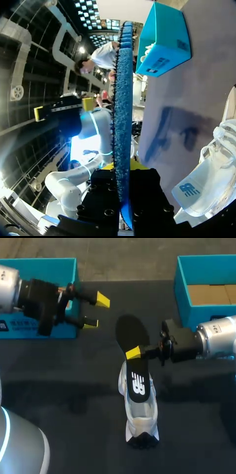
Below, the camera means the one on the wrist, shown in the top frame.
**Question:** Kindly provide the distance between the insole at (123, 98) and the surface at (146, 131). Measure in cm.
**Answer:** roughly 73.1 centimeters

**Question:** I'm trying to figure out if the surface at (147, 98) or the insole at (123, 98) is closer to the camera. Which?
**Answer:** That's the insole at (123, 98).

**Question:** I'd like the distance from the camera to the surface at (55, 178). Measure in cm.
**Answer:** The depth is 35.6 centimeters.

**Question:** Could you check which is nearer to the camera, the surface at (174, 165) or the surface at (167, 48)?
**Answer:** It looks like the surface at (167, 48) is nearer.

